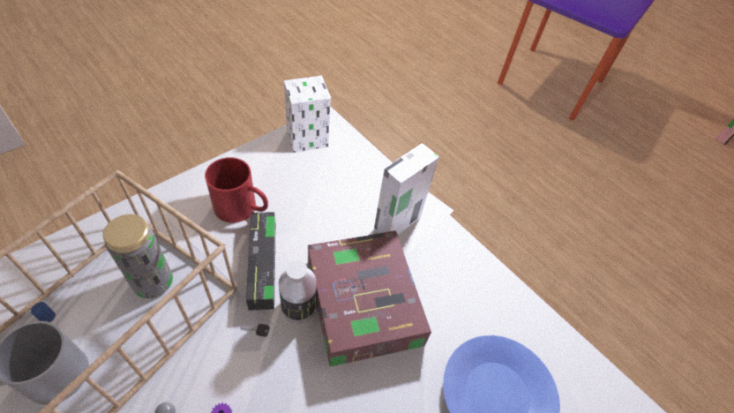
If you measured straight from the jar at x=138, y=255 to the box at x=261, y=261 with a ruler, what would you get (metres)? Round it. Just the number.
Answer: 0.2
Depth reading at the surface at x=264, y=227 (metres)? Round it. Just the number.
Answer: 0.8
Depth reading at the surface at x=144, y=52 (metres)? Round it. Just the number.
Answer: 2.3
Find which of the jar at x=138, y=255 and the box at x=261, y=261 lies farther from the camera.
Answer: box
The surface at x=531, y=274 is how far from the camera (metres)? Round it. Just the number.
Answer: 1.7
